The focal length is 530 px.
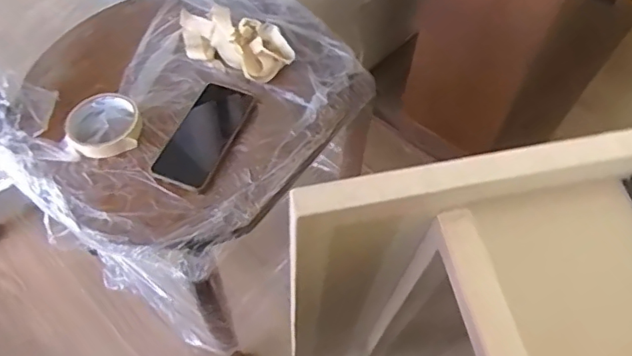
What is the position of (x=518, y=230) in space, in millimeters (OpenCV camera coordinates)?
(148, 38, 389)

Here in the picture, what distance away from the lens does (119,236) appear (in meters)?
0.619

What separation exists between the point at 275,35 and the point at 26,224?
0.723 meters

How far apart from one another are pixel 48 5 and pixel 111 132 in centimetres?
22.1

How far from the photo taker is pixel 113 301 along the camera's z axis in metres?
1.050

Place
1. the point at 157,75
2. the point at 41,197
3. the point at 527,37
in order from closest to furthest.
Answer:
the point at 41,197
the point at 157,75
the point at 527,37

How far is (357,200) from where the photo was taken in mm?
344

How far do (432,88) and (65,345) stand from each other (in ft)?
2.951

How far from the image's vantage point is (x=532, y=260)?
1.270 ft

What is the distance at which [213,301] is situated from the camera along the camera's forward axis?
0.674 m

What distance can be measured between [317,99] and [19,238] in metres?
0.740

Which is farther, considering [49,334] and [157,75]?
[49,334]

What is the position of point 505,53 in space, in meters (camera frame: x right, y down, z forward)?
(0.368, -0.243, 1.033)

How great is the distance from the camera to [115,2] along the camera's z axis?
82.7 centimetres

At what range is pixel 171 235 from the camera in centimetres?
62.4

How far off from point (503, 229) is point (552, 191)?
0.044 metres

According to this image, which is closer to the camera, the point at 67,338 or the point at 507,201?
the point at 507,201

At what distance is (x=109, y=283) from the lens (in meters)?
0.831

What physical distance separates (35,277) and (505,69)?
3.358 feet

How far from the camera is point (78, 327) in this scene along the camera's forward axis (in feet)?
3.409

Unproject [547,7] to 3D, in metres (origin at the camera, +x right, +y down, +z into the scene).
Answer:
(0.419, -0.310, 0.964)

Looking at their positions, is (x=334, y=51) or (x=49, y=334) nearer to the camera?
(x=334, y=51)

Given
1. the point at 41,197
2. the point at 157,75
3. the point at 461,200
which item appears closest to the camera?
the point at 461,200
